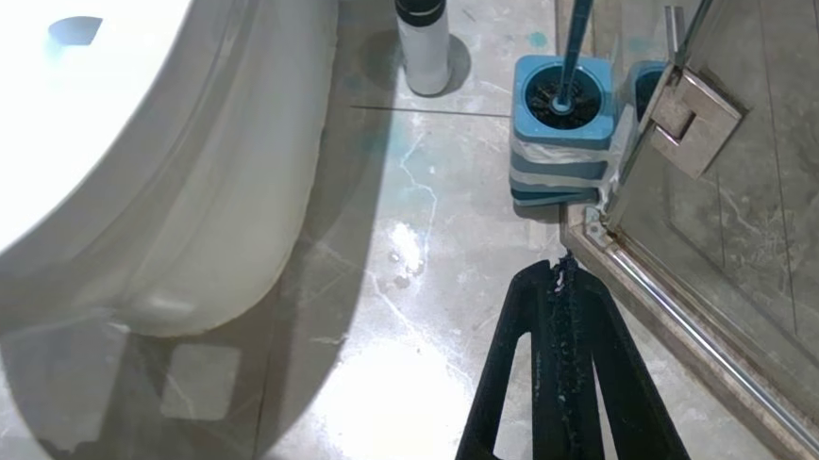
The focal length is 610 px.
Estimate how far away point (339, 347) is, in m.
0.67
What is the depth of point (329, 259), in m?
0.71
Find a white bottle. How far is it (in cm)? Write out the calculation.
Location: (420, 40)
Edge pixels: (400, 35), (448, 32)
Size in pixels = sqrt((448 - 400)^2 + (35 - 32)^2) = 48 px
True size ≈ 5.4 cm
Distance from the camera = focal length * true size / size in pixels = 610 * 5.4 / 48 = 68.6 cm
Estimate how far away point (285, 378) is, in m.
0.66
